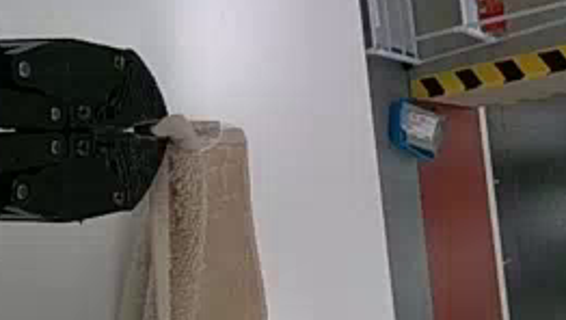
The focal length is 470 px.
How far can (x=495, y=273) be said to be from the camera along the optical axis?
2814 millimetres

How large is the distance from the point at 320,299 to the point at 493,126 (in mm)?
2930

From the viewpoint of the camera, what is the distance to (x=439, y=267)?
2346mm

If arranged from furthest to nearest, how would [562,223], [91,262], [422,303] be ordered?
[562,223], [422,303], [91,262]

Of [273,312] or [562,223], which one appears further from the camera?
[562,223]

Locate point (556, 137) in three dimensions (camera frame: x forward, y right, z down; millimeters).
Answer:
(4080, 2510, -204)

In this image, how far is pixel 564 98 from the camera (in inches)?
176.75

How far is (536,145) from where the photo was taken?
366.1 centimetres

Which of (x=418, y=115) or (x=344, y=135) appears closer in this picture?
(x=344, y=135)

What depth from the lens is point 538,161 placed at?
3670 millimetres

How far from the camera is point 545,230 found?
3584 mm

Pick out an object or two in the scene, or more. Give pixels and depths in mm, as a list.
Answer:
- towel [225,273]: 438 mm

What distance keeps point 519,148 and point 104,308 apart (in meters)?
3.578

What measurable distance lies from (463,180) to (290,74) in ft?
7.730

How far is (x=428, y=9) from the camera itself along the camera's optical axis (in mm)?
2201

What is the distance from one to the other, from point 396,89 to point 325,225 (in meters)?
1.755

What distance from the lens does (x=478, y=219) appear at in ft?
8.981

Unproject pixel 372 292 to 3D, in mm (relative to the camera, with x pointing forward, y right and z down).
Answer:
(600, 115, 169)
